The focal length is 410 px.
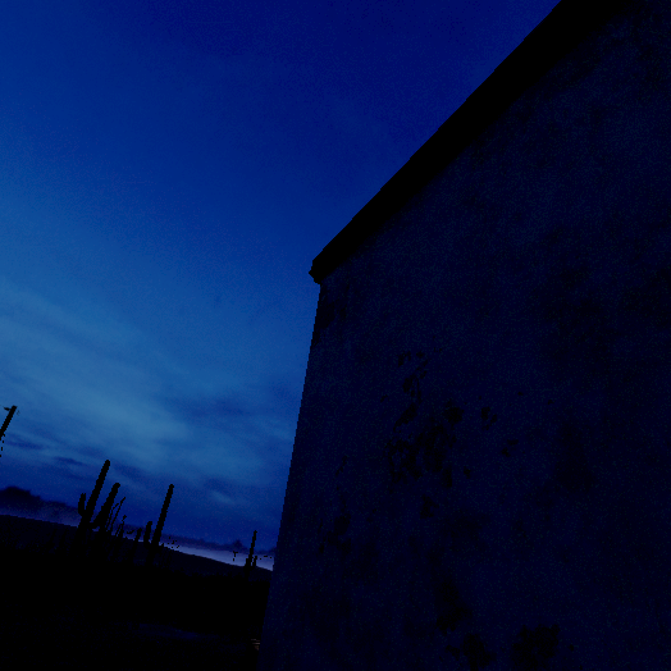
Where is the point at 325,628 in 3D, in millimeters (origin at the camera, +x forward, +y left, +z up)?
(1892, 44, -1425)

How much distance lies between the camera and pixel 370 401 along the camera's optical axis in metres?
2.35

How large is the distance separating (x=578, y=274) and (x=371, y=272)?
5.19 feet

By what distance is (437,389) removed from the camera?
1.92 metres

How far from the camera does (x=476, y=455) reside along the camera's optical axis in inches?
62.3

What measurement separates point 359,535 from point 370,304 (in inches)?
58.0

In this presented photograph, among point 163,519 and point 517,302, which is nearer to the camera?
point 517,302

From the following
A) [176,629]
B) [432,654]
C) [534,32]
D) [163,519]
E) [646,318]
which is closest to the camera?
[646,318]

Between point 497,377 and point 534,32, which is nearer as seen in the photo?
point 497,377

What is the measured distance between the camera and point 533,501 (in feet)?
4.35

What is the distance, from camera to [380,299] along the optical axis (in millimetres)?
2718

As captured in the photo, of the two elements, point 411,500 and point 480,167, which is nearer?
point 411,500

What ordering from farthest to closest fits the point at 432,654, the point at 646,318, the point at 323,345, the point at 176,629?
1. the point at 176,629
2. the point at 323,345
3. the point at 432,654
4. the point at 646,318

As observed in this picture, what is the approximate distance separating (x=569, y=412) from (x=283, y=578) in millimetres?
1919

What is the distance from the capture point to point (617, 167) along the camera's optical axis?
160 cm

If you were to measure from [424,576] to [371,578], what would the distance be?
0.33m

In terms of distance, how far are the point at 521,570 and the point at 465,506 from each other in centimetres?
30

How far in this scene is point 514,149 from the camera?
2.17 metres

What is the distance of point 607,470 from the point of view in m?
1.19

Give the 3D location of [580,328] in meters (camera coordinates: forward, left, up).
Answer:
(1.45, -0.85, 0.02)

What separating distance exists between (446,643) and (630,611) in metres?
0.63

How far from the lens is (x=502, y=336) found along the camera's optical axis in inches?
67.9

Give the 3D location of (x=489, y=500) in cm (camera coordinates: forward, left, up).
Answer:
(146, -56, -60)
